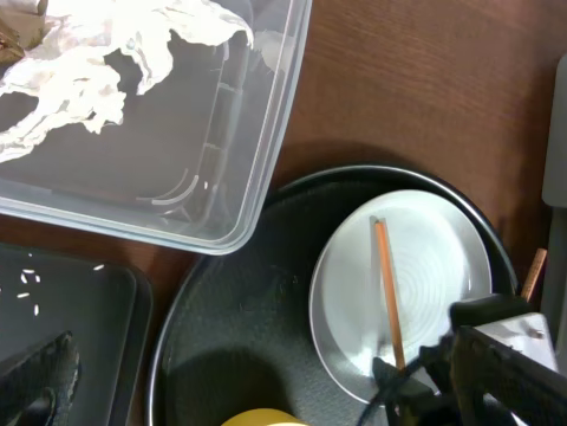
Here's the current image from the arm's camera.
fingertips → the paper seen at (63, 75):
21 cm.
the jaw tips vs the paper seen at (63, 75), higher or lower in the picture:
Lower.
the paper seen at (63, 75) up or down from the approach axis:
Up.
